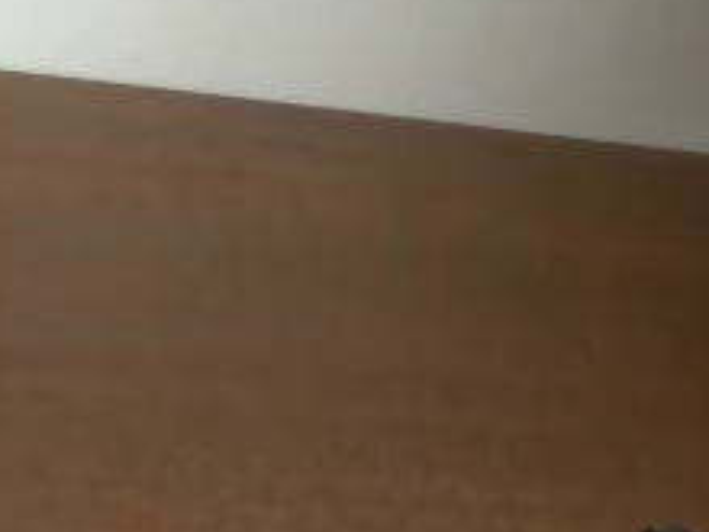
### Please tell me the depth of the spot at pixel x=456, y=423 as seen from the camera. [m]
0.431 m

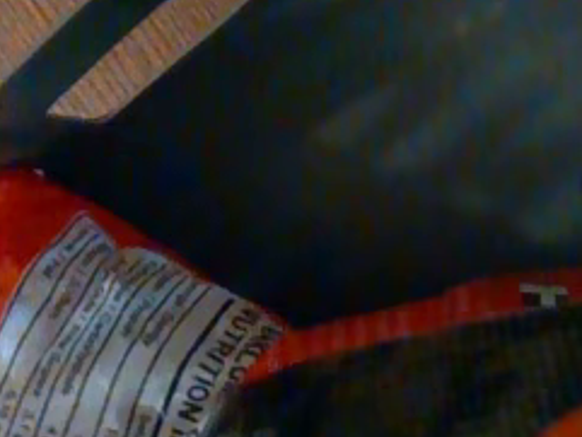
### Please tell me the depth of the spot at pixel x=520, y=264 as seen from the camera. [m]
0.111 m

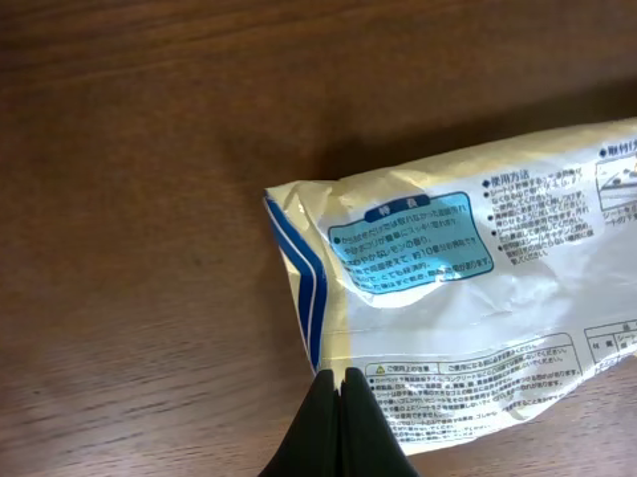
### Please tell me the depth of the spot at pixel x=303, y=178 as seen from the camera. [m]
0.187 m

